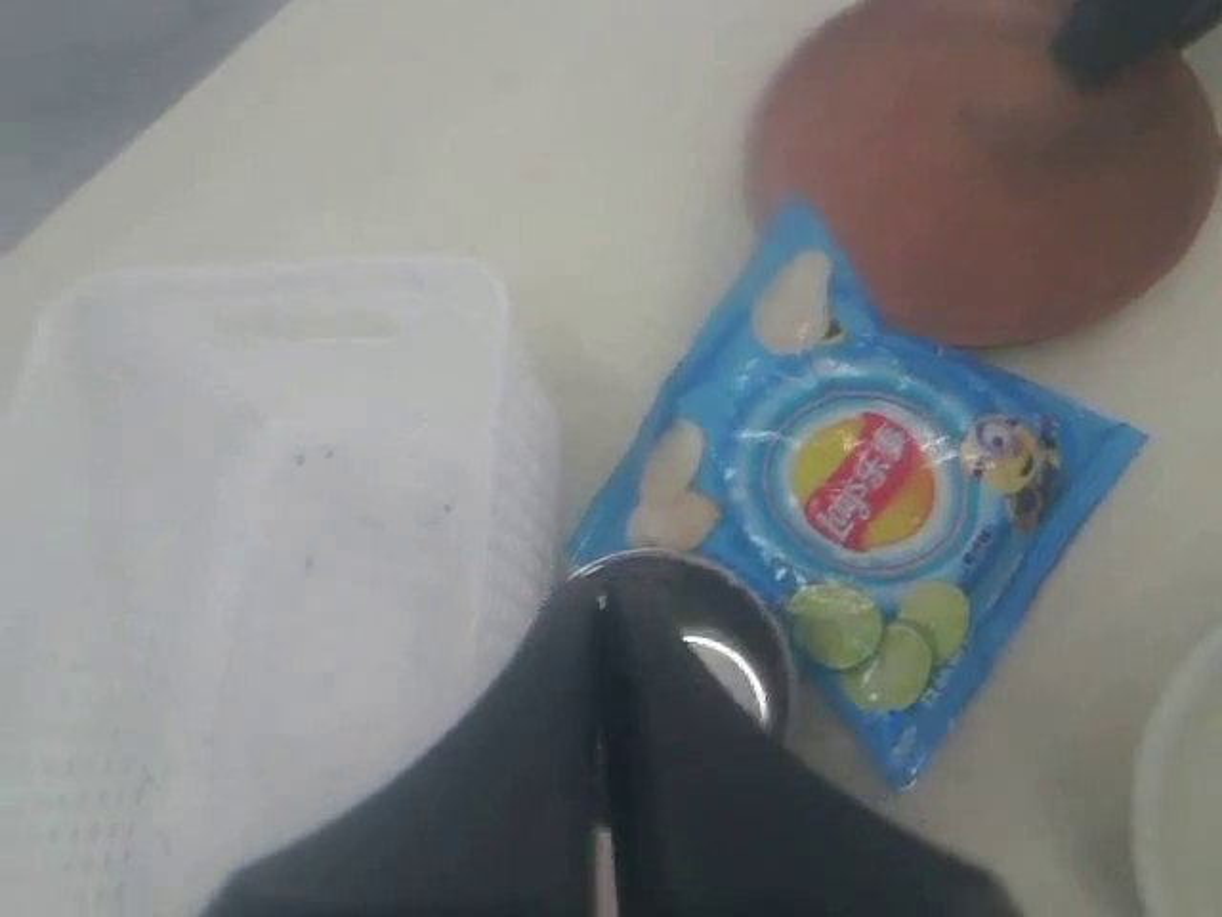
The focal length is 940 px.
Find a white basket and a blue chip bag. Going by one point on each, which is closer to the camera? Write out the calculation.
White basket: at (277, 497), depth ≈ 34.7 cm
Blue chip bag: at (884, 482), depth ≈ 26.3 cm
Depths: 26.3 < 34.7
Closer to the camera: blue chip bag
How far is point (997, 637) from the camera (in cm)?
25.9
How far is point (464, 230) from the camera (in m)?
0.38
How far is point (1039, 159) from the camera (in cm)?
33.0
